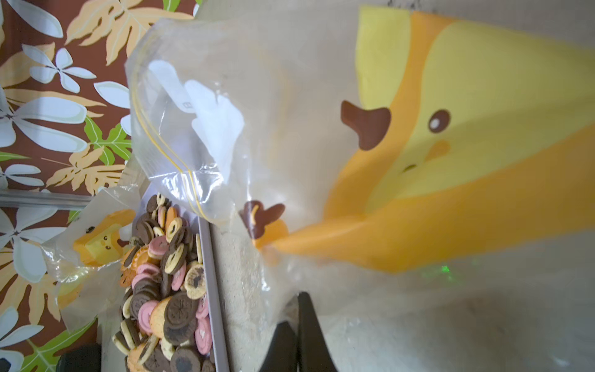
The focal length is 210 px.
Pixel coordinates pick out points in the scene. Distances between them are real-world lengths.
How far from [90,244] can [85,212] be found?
0.047m

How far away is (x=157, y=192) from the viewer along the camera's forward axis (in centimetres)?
35.7

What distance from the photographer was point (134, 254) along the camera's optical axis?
0.308 meters

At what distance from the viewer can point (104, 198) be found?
34.4 cm

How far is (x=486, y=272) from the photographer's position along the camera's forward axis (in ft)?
0.283

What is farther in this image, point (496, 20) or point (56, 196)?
point (56, 196)

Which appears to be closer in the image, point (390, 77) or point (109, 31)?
point (390, 77)

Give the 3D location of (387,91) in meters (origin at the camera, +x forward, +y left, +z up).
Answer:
(0.108, -0.047, 0.045)

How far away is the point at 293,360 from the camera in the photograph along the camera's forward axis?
6.1 centimetres

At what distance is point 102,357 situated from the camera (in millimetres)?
504

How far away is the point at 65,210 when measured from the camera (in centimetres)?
70.9

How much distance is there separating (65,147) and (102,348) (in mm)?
497

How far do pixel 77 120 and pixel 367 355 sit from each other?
29.34 inches

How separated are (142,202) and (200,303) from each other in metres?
0.286

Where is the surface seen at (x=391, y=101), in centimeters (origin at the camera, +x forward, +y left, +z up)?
(10.5, -4.8, 3.9)

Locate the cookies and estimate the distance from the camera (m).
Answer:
(163,280), 0.235 m

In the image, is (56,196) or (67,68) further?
(56,196)

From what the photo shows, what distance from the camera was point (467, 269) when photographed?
9.0 centimetres
